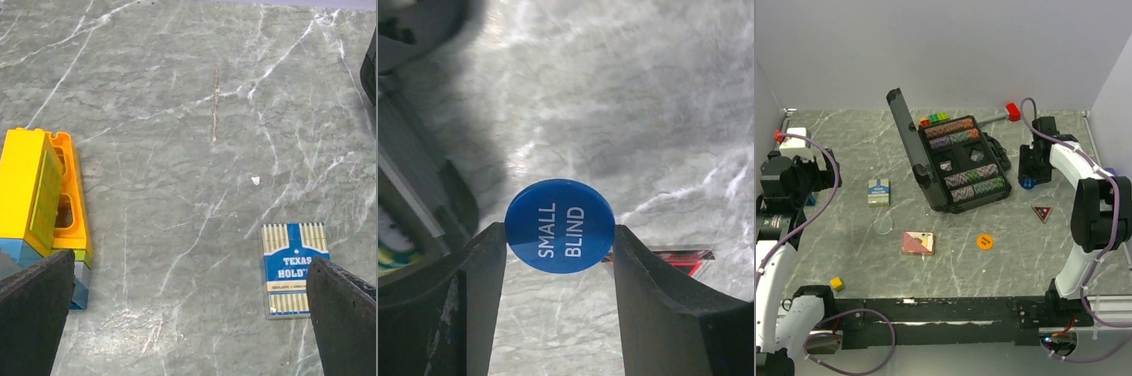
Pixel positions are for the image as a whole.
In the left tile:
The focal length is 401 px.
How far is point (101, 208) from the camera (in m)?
0.417
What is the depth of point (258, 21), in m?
0.527
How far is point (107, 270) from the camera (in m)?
0.393
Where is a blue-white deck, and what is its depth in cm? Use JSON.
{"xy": [294, 282], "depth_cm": 37.7}
